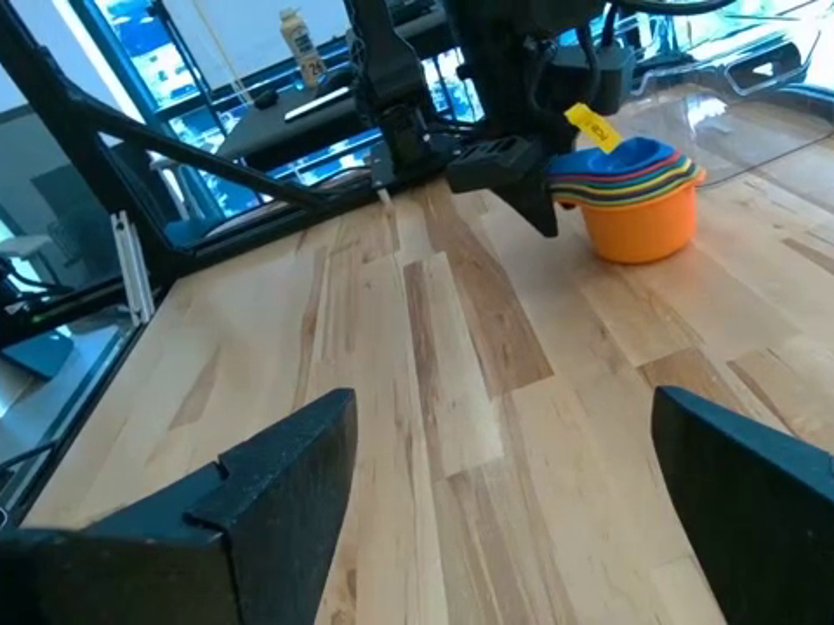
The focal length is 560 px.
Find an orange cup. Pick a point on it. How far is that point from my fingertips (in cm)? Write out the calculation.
Where the fingertips would meet: pixel (512, 410), depth ~ 10.9 cm
Orange cup: pixel (638, 231), depth ~ 39.7 cm
Forward = object depth - fingertip depth = 39.7 - 10.9 = 28.8 cm
Right of the fingertips ~ 11.7 cm
Down from the fingertips ~ -7.7 cm
Straight-line distance = sqrt(forward**2 + right**2 + down**2) = sqrt(28.8**2 + 11.7**2 + (-7.7)**2) = 32.0 cm
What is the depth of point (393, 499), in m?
0.314
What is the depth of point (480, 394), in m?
0.361
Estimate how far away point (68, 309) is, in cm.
77.6
